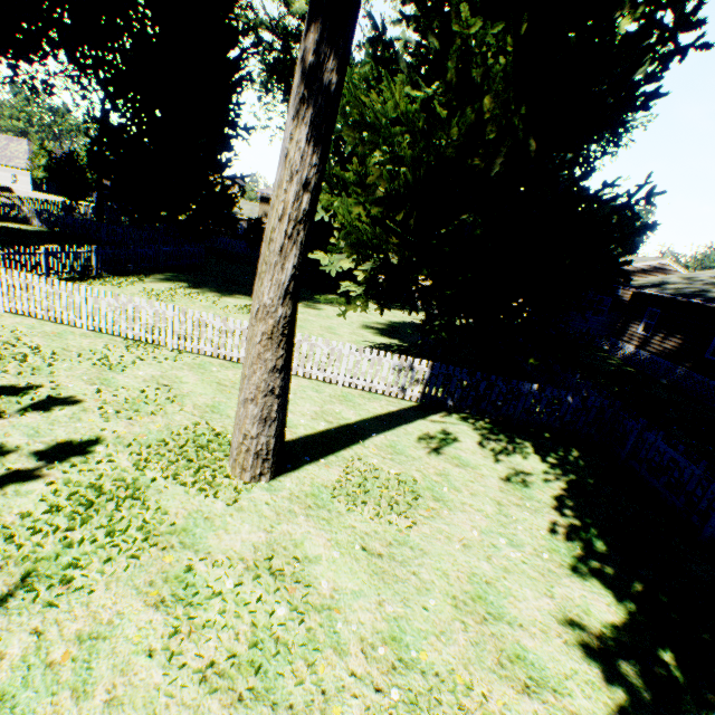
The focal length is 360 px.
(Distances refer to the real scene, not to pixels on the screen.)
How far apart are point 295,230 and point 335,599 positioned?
463cm

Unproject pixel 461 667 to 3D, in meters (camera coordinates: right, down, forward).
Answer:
(1.12, 3.33, 3.85)

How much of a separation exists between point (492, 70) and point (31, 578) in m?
11.8

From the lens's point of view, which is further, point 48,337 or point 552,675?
point 48,337

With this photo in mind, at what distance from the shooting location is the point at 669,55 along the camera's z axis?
29.1ft

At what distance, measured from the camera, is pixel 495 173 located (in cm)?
1136

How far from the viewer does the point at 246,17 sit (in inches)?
1217

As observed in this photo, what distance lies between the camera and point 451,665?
3848 mm

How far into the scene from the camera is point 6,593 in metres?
3.64

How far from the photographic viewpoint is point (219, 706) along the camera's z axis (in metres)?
3.15

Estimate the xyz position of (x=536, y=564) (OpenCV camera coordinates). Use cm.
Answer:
(273, 315, 543)

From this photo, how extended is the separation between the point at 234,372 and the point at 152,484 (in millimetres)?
4550

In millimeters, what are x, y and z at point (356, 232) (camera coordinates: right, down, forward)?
(-15, -3408, 9781)

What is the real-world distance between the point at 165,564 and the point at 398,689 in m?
2.91

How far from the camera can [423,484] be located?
22.1 feet

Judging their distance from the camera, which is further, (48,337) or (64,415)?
(48,337)

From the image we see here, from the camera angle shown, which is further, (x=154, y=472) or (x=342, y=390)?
(x=342, y=390)

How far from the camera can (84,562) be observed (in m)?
4.10

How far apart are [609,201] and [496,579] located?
12.1 metres

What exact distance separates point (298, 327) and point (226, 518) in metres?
10.7

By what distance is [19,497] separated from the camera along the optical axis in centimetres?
473

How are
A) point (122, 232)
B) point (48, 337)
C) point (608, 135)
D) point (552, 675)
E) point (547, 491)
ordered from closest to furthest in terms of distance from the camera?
point (552, 675), point (547, 491), point (48, 337), point (122, 232), point (608, 135)

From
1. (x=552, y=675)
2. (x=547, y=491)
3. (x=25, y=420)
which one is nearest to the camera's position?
(x=552, y=675)
